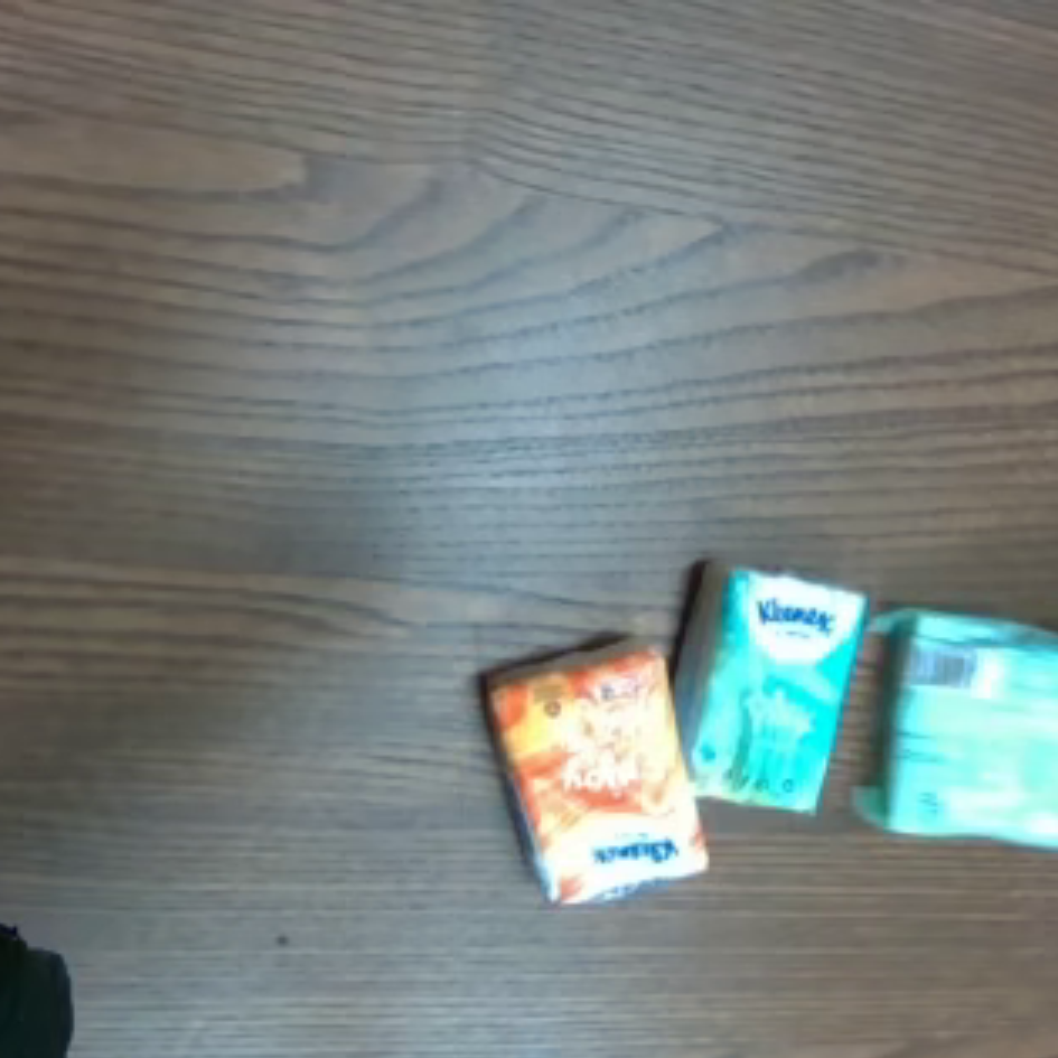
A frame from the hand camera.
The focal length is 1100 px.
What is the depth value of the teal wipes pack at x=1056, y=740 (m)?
0.370 m
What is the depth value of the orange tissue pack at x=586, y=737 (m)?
0.327 m
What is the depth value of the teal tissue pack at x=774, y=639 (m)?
0.338 m
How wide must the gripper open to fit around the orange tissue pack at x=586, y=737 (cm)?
5.1 cm
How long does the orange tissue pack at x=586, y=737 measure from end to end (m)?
0.076 m
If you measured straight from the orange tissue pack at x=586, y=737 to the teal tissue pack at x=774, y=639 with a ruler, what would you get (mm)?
66 mm
